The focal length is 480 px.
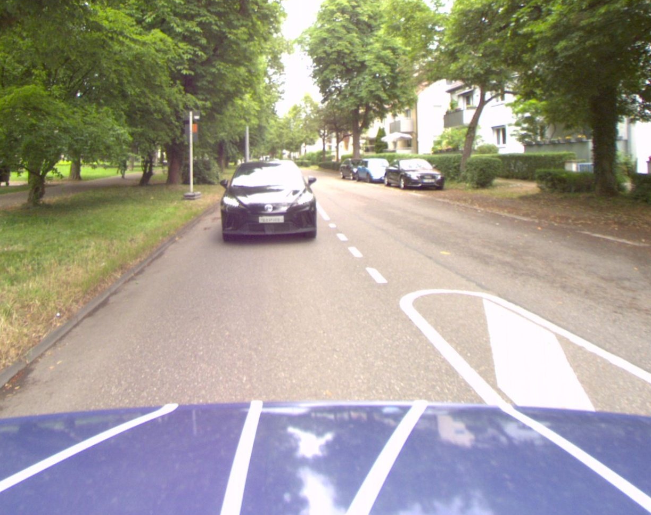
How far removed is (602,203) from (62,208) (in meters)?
15.2

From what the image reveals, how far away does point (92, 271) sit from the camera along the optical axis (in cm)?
621

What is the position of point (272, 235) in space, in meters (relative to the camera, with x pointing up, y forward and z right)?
(0.40, 8.60, -0.96)

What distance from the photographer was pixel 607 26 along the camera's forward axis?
9.77 meters

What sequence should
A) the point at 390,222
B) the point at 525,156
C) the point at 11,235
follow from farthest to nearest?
the point at 525,156 > the point at 390,222 > the point at 11,235

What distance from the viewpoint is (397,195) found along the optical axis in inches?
779

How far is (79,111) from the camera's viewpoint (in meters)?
10.6

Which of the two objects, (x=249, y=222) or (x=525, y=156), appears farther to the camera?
(x=525, y=156)

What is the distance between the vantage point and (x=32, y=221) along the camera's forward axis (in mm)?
10173

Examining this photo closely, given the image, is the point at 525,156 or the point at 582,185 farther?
the point at 525,156

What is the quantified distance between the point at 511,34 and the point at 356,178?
1822cm

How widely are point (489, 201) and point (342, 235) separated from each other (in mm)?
8808

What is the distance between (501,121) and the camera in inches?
1292

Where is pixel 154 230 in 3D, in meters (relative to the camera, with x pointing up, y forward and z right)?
(0.55, 10.01, -3.68)

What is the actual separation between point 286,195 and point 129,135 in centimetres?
549

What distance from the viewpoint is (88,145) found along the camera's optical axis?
900 cm

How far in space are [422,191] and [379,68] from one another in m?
16.1

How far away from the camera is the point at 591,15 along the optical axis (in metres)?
10.2

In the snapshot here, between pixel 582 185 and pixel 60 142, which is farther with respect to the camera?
pixel 582 185

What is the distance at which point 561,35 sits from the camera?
33.4 feet

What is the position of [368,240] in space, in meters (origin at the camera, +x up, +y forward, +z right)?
(0.36, 9.71, 0.77)

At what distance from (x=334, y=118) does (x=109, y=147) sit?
128 feet

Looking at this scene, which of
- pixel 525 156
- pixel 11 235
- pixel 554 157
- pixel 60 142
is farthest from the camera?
pixel 525 156
